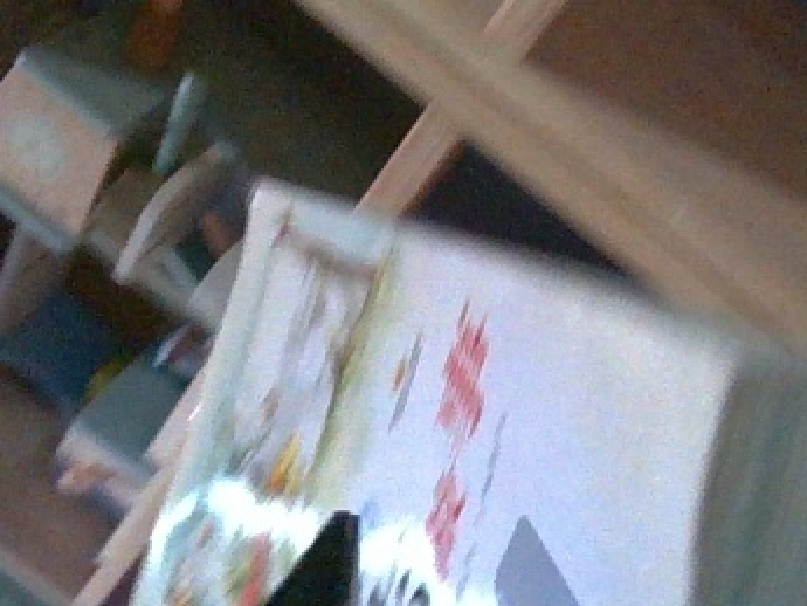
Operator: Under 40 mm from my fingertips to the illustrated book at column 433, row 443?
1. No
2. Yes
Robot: 2
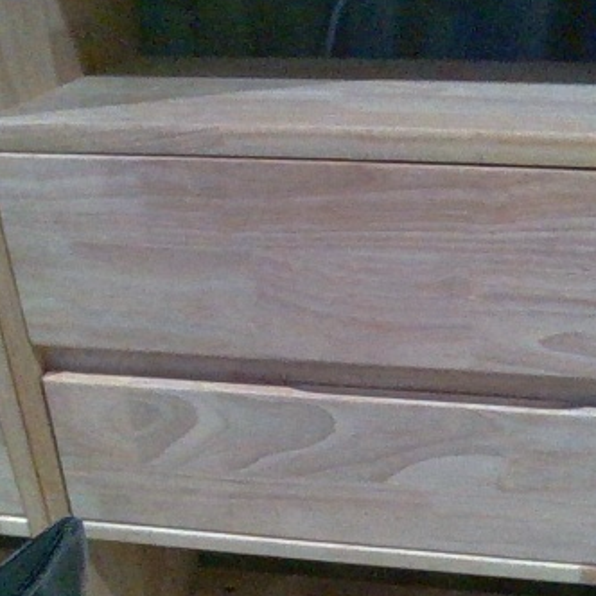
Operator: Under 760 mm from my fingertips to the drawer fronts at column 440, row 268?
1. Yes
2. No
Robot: 1
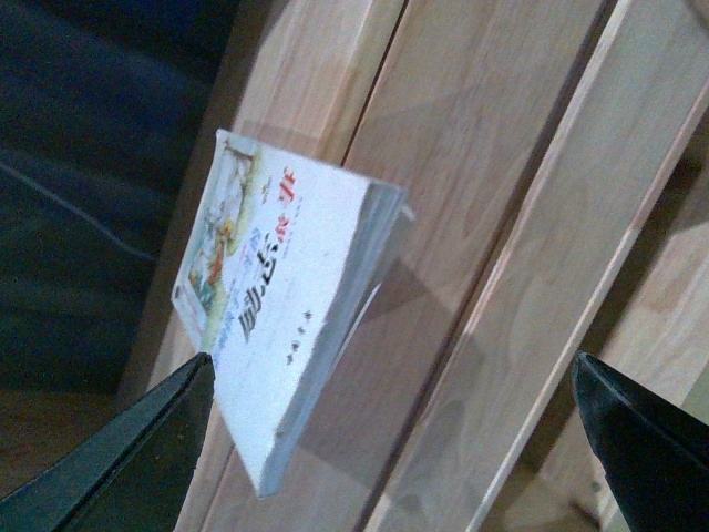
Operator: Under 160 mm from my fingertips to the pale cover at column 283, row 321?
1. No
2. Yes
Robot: 2
